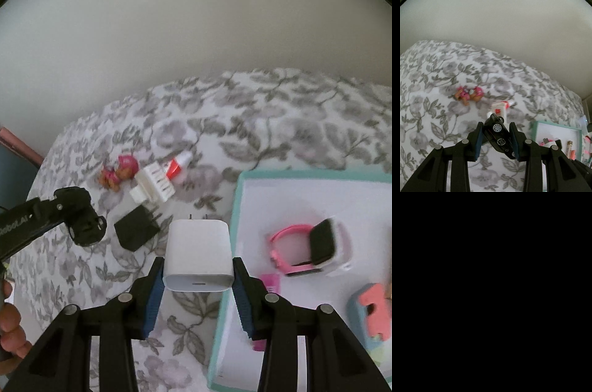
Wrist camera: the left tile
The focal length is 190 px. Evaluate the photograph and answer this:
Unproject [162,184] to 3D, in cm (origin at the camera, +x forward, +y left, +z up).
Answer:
(24.2, 4.3, 1.6)

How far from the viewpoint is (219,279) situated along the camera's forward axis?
4.01 inches

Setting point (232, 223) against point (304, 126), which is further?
point (304, 126)

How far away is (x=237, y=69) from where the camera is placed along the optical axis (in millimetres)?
367

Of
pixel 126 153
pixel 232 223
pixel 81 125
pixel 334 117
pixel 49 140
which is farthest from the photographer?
pixel 49 140

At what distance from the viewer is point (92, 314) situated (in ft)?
0.210

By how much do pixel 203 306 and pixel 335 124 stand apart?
0.302 metres

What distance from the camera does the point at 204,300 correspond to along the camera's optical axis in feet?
0.604

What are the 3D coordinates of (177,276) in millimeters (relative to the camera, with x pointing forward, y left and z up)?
(100, 11, -45)

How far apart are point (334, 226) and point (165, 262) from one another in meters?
0.135

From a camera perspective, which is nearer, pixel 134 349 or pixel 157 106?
pixel 134 349

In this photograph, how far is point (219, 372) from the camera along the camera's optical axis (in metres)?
0.136

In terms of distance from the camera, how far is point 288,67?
315 millimetres

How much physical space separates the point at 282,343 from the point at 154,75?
1.854 feet

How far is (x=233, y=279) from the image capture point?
0.103 metres

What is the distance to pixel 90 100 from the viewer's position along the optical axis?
55.9 cm

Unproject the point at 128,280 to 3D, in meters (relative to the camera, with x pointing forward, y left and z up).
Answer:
(0.230, 0.092, -0.115)

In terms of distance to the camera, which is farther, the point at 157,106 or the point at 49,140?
the point at 49,140

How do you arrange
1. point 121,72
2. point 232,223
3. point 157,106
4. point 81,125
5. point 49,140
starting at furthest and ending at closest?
point 49,140 > point 81,125 > point 121,72 > point 157,106 > point 232,223

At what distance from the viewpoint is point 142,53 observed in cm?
37.9

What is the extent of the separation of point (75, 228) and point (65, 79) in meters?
0.684

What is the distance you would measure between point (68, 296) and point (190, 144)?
35.7cm

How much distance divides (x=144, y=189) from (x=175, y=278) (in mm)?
169
